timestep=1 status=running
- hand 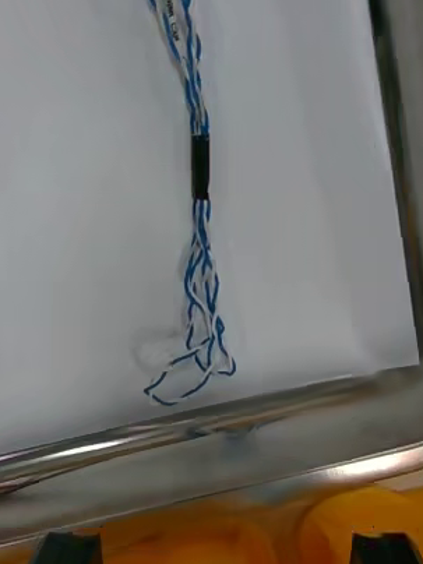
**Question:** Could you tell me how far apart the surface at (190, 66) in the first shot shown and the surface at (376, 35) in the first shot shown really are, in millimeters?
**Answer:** 54

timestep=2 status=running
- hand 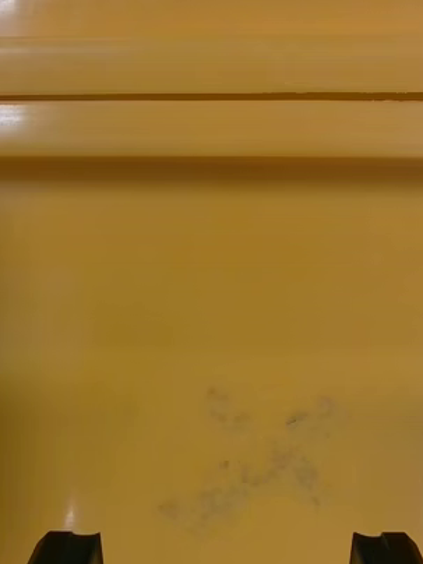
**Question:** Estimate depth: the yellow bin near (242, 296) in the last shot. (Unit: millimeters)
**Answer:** 230

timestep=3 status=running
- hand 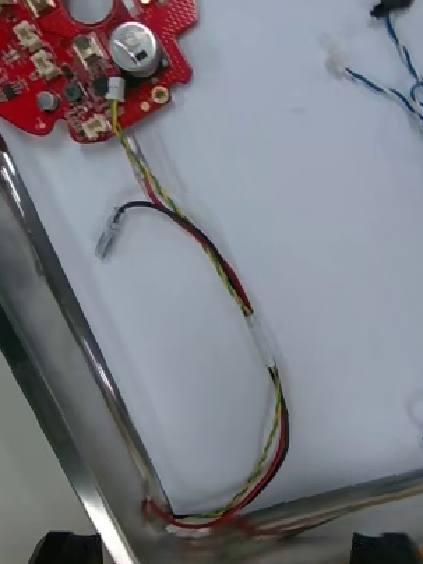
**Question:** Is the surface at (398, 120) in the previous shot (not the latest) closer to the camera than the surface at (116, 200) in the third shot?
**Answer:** Yes.

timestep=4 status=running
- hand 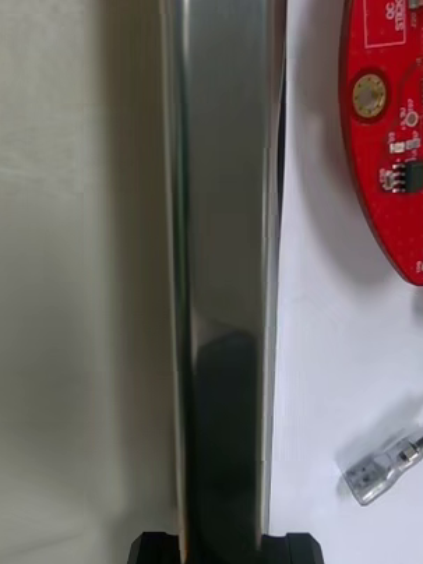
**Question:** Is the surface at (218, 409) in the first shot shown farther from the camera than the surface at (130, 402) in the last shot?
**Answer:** Yes.

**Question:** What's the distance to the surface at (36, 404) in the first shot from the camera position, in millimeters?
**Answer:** 199

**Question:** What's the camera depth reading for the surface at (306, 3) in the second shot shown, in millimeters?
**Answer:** 200

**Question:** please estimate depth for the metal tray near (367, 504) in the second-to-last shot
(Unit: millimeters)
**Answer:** 235

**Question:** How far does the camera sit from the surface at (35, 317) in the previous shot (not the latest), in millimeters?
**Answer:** 220

